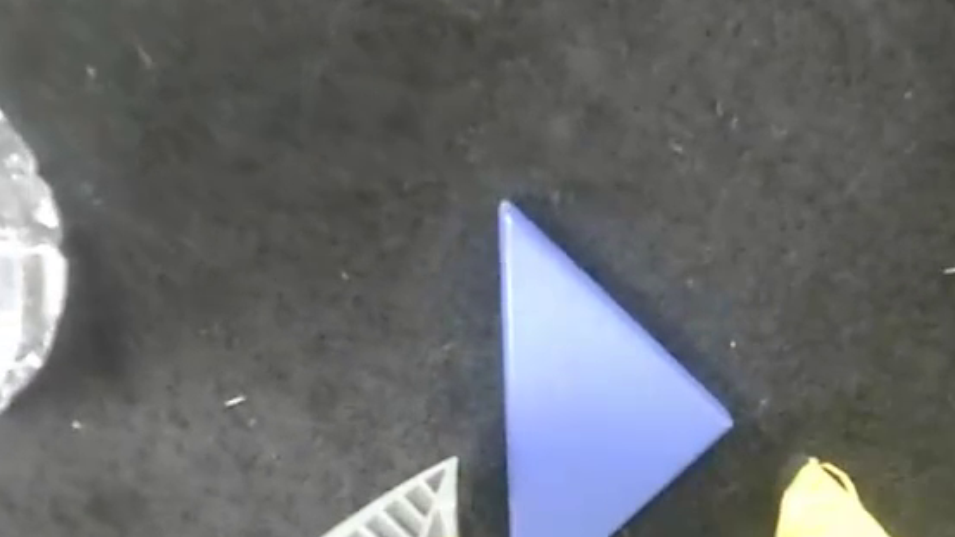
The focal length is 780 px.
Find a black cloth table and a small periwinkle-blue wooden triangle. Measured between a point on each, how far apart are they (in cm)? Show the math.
Black cloth table: at (836, 132), depth ≈ 11.4 cm
Small periwinkle-blue wooden triangle: at (581, 411), depth ≈ 11.8 cm
Offset across the image ≈ 5.5 cm
Depth offset = 11.8 − 11.4 = 0.4 cm
Straight-line distance = √(offset across the image² + depth offset²) = √(5.5² + 0.4²) = 5.5 cm
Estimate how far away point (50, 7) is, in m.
0.11
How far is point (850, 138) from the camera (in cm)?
11.4
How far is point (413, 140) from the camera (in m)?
0.12
